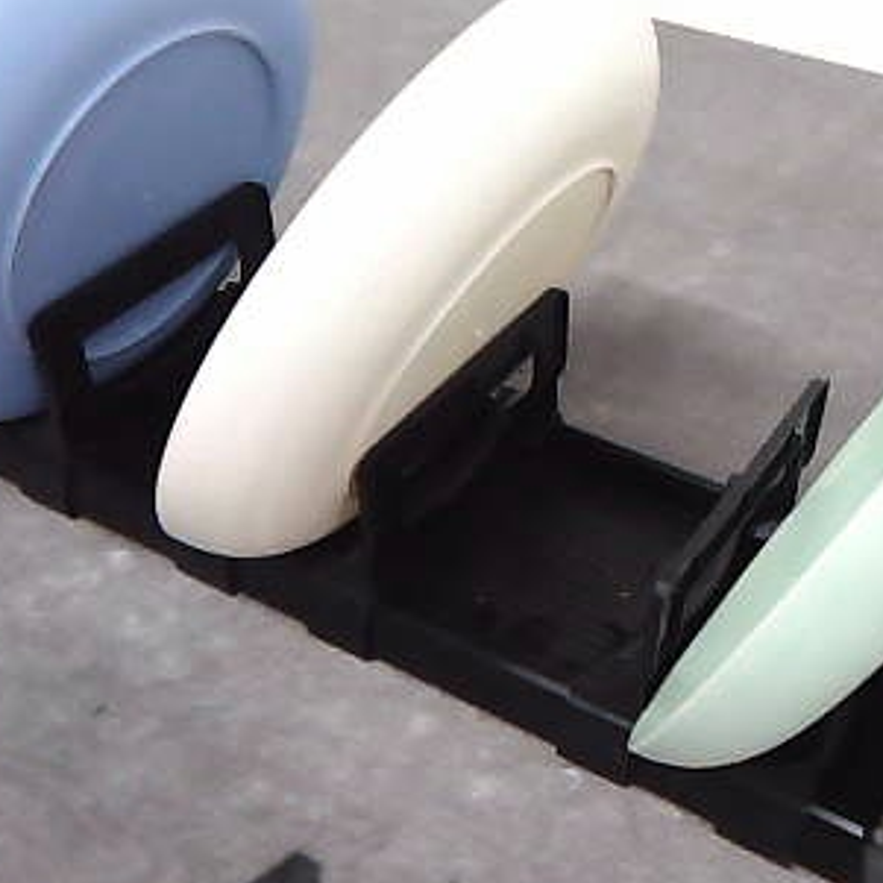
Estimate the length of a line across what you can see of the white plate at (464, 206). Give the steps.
True size ≈ 17.7 cm
Edge pixels: (170, 533), (637, 14)
Size in pixels = sqrt((637 - 170)^2 + (533 - 14)^2) = 698 px
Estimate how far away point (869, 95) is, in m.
0.687
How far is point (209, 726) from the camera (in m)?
0.390
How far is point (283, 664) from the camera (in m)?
0.407
